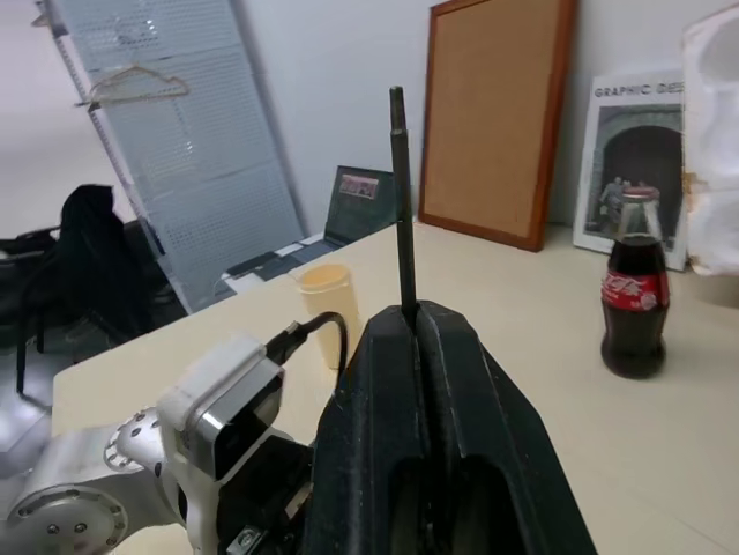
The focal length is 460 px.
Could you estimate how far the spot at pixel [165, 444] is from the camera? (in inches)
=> The distance between the lens and the spot at pixel [165, 444] is 7.1 inches.
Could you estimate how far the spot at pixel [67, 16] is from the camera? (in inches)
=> The distance between the lens and the spot at pixel [67, 16] is 45.1 inches.
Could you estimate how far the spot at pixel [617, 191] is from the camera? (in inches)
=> The distance between the lens and the spot at pixel [617, 191] is 23.8 inches.
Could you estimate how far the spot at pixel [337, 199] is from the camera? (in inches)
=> The distance between the lens and the spot at pixel [337, 199] is 48.9 inches.
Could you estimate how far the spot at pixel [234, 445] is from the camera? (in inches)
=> The distance between the lens and the spot at pixel [234, 445] is 7.1 inches.
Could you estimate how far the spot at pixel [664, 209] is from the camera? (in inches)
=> The distance between the lens and the spot at pixel [664, 209] is 21.9 inches.
